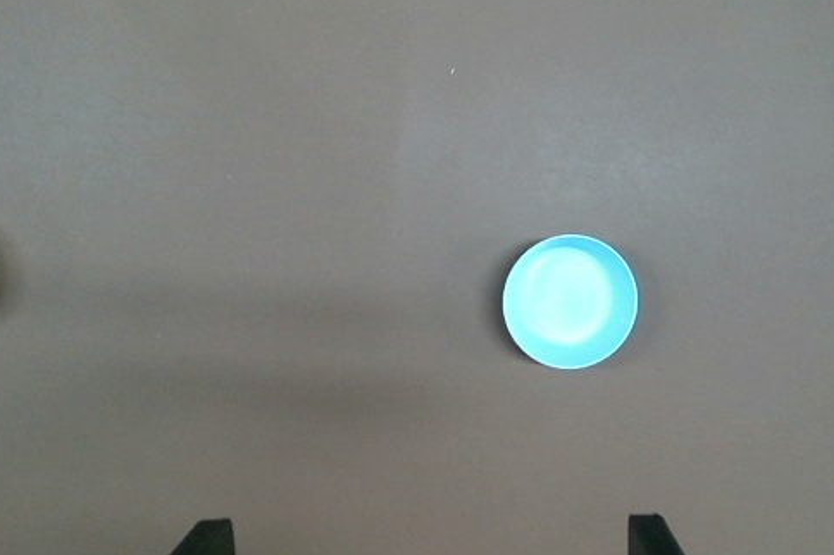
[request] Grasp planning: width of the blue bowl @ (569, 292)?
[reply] 4.8 in.
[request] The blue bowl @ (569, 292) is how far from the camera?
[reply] 24.8 in.
